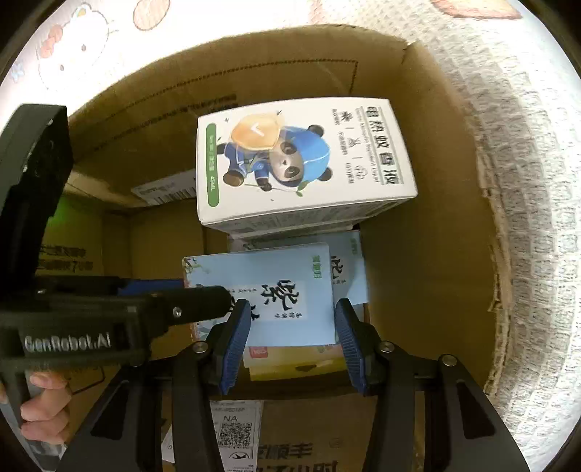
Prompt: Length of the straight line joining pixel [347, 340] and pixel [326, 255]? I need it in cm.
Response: 5.4 centimetres

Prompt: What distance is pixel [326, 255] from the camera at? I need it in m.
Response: Its depth is about 0.128 metres.

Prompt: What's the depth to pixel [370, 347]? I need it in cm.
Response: Roughly 7.1 centimetres.

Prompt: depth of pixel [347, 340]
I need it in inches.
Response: The camera is 3.4 inches from pixel [347, 340].

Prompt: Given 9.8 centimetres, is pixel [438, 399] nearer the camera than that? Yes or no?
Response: Yes.

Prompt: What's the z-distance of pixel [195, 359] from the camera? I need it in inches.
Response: Its depth is about 2.6 inches.

